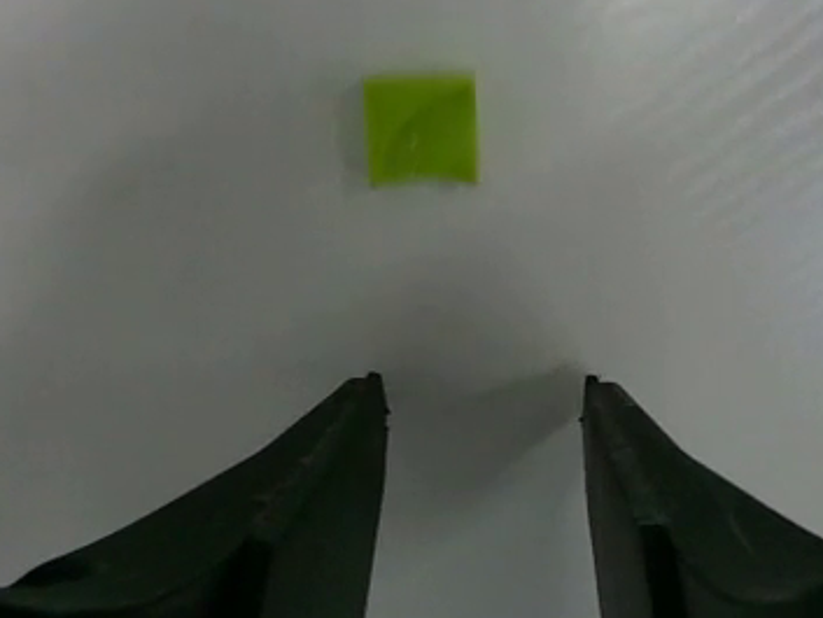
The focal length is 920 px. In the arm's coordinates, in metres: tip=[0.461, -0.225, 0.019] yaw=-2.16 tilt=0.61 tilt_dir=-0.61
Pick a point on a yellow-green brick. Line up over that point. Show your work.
Yellow-green brick: pixel (423, 115)
Going straight down, the gripper lands at: (481, 384)
Error right in the picture ≈ -0.008 m
Error up in the picture ≈ 0.045 m
Picture right, in the arm's axes = (cos(yaw), sin(yaw)) = (cos(-2.16), sin(-2.16)) = (-0.556, -0.831)
Picture up, in the arm's axes = (-sin(yaw), cos(yaw)) = (0.831, -0.556)
Move = error right · picture right + error up · picture up = -0.008 · (-0.556, -0.831) + 0.045 · (0.831, -0.556) = (0.042, -0.018) m
Target = tip + move = (0.461, -0.225) + (0.042, -0.018) = (0.503, -0.243) m
Distance to move = √(0.042² + (-0.018)²) = 0.046 m
Already lined up (within 0.02 m)? 0.046 ≥ 0.02, so no
